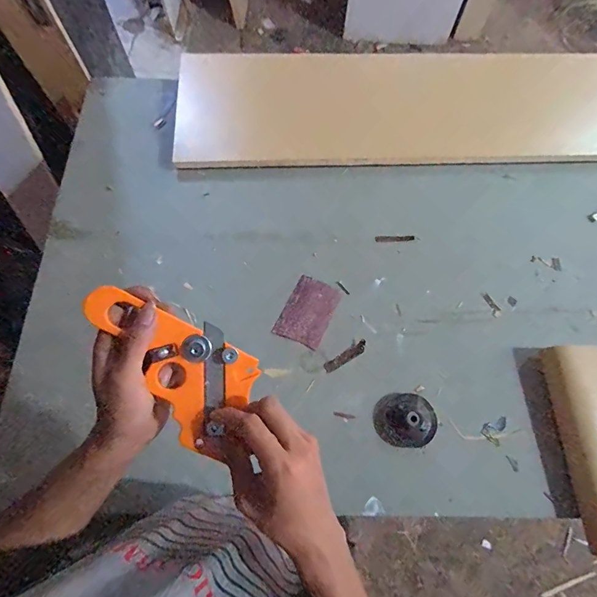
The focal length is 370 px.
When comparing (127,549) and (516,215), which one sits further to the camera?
(516,215)

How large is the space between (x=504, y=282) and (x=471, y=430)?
0.284 meters

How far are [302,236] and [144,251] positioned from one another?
30.8 centimetres

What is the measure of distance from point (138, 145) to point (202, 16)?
1.980 m

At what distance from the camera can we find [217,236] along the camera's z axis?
734 mm

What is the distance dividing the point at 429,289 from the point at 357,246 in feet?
0.525

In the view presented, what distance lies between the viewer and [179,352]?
1.049 feet

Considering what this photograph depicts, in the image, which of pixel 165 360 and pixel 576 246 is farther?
pixel 576 246

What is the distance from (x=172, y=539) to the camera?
0.338 m

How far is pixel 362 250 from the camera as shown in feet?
2.401

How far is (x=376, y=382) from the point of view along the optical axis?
63.9cm

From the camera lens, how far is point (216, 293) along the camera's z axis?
2.297ft

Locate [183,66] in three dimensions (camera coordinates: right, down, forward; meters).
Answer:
(-0.255, -0.515, 0.834)

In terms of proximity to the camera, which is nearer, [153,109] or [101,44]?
[153,109]

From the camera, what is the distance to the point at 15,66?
0.990 meters

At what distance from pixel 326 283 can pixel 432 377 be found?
24.9cm

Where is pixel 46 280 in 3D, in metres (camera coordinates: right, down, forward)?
(-0.472, -0.033, 0.698)

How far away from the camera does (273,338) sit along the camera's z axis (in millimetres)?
667

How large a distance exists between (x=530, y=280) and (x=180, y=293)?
2.159ft

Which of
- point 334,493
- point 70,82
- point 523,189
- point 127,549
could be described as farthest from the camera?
point 70,82

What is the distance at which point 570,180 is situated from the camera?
30.53 inches

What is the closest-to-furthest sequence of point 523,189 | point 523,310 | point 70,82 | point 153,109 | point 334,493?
point 334,493, point 523,310, point 523,189, point 153,109, point 70,82

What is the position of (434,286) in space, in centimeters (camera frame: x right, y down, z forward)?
(25.5, -2.3, 70.6)
